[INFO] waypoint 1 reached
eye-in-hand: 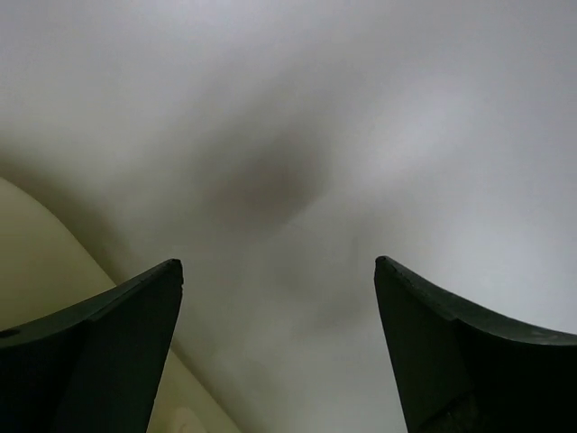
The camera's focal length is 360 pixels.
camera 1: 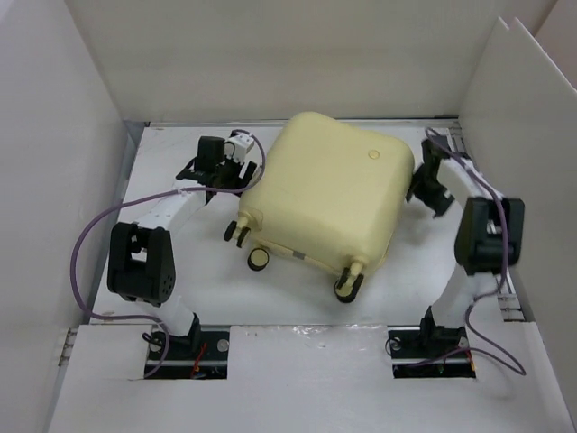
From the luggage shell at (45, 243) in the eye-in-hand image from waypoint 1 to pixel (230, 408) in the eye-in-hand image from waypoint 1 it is 19.0 cm.
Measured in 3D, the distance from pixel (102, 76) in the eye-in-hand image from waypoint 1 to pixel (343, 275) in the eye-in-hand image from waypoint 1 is 16.1 cm.
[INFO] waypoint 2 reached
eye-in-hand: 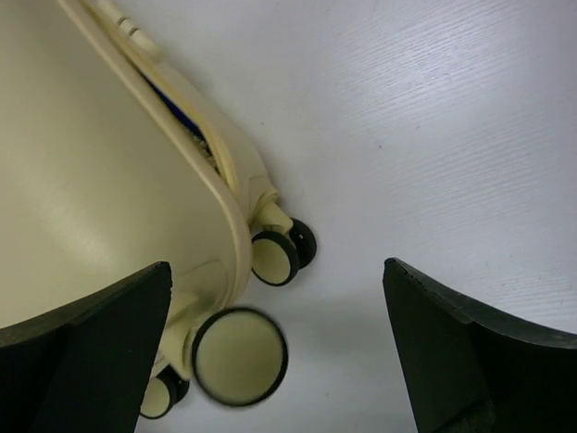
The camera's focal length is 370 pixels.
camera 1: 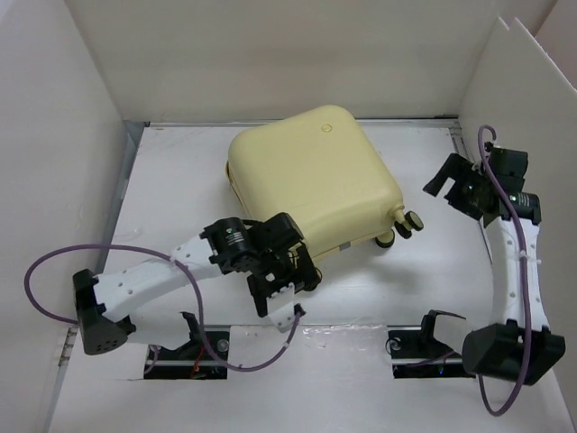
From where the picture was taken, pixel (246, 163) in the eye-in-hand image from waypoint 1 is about 17.9 cm away.
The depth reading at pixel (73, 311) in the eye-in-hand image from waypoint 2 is 9.3 cm.
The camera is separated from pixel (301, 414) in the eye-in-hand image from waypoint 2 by 40.9 cm.
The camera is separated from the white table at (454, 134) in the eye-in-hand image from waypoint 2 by 31.4 cm.
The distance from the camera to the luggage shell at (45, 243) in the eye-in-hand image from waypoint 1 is 15.7 cm.
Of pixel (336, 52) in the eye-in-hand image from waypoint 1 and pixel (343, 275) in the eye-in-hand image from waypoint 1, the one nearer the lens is pixel (336, 52) in the eye-in-hand image from waypoint 1.
